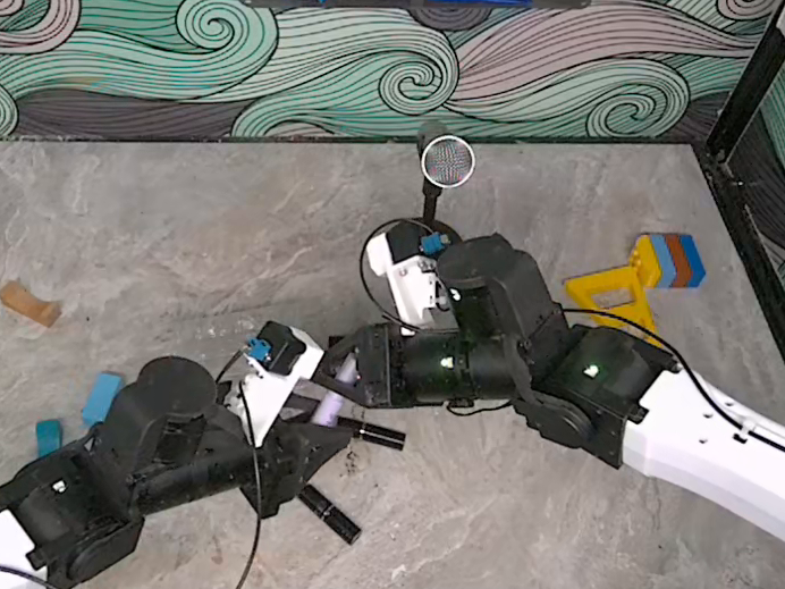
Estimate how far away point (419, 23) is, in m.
1.135
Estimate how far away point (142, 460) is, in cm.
56.3
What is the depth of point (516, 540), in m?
0.861
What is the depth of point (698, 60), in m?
1.179
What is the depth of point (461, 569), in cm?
84.4
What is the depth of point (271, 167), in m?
1.212
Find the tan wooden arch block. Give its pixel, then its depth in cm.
(13, 294), 105.3 cm
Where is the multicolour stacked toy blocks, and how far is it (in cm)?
(678, 261), 105.9 cm
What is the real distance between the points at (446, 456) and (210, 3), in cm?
64.9
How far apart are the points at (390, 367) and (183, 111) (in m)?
0.693
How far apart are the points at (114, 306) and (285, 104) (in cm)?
39.1
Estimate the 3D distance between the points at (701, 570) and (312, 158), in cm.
70.7
